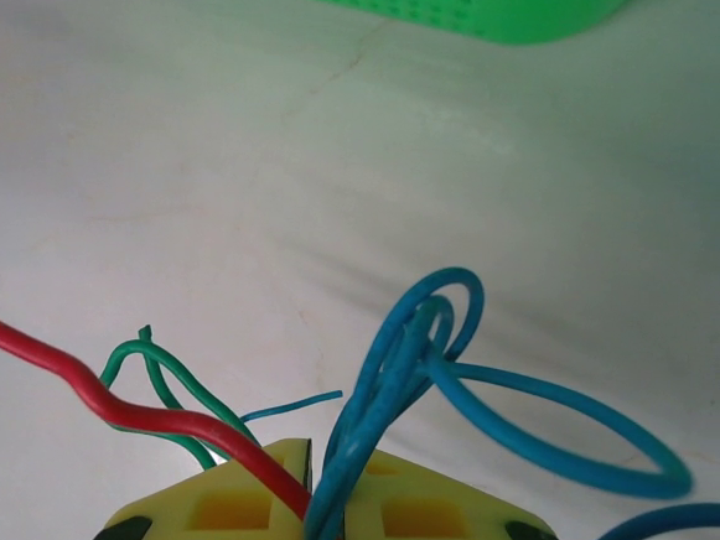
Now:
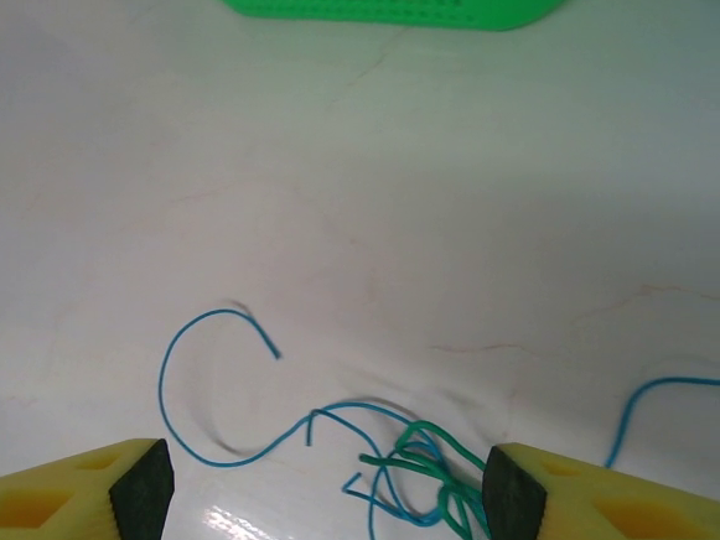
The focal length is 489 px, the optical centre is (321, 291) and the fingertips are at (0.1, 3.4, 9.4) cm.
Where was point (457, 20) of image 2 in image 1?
[462, 31]
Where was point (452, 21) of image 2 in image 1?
[455, 30]
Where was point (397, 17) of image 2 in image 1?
[379, 11]
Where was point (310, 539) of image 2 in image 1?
out of view
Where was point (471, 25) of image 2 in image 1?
[480, 37]
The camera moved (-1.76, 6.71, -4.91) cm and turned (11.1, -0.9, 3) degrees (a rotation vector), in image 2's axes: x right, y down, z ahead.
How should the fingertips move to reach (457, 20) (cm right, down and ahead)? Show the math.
Same point in image 1: (462, 31)
Lens distortion: small
With the camera's turn undone = (462, 31) rotated by (-11.1, 0.9, -3) degrees = (448, 135)
Shift in y = 135 - 20 = 115 px
Pixels from centre = 135 - 291 = -156 px
Depth = (focal length · move down - pixels from centre · move ahead) / shift = (489 · 6.71 - (-156) · (-4.91)) / 115 = (3281.19 - 765.96) / 115 = 2515.23 / 115 = 21.9 cm
Right of the camera ≈ 6.2 cm
Down from the camera ≈ -12.3 cm
From the fingertips = (right, down, depth) - fingertips = (6.2, -12.3, 21.9) - (0.1, 3.4, 9.4) = (6.1, -15.7, 12.5) cm
Between the fingers? no
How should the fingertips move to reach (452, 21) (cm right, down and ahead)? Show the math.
Same point in image 1: (455, 30)
Lens distortion: small
With the camera's turn undone = (455, 30) rotated by (-11.1, 0.9, -3) degrees = (442, 135)
Shift in y = 135 - 21 = 114 px
Pixels from centre = 135 - 291 = -156 px
Depth = (focal length · move down - pixels from centre · move ahead) / shift = (489 · 6.71 - (-156) · (-4.91)) / 114 = (3281.19 - 765.96) / 114 = 2515.23 / 114 = 22.1 cm
Right of the camera ≈ 6.0 cm
Down from the camera ≈ -12.4 cm
From the fingertips = (right, down, depth) - fingertips = (6.0, -12.4, 22.1) - (0.1, 3.4, 9.4) = (5.9, -15.8, 12.7) cm
Between the fingers? no
